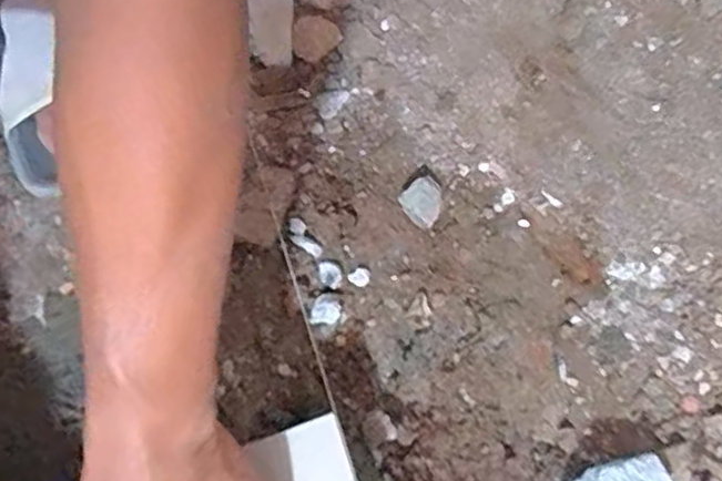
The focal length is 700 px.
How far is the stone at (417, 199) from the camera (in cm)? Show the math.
Endpoints: (407, 185), (439, 217)
Actual size ≈ 3.1 cm
Size in pixels = √((439 − 407)² + (217 − 185)²) = 45 px
Distance = focal length × actual size / size in pixels = 700 × 3.1 / 45 = 48.2 cm
